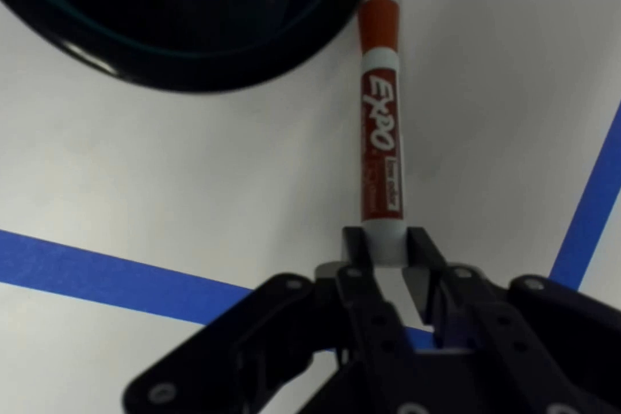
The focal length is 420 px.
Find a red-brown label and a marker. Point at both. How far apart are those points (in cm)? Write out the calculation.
Red-brown label: pixel (380, 117), depth: about 17.6 cm
Marker: pixel (383, 197), depth: about 16.6 cm
Gap across the image: about 3.4 cm
Depth gap = 17.6 - 16.6 = 1.0 cm
Straight-line distance = sqrt(gap across the image^2 + depth gap^2) = sqrt(3.4^2 + 1.0^2) = 3.5 cm
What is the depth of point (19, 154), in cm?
17.4
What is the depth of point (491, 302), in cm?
10.6
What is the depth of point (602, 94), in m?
0.228
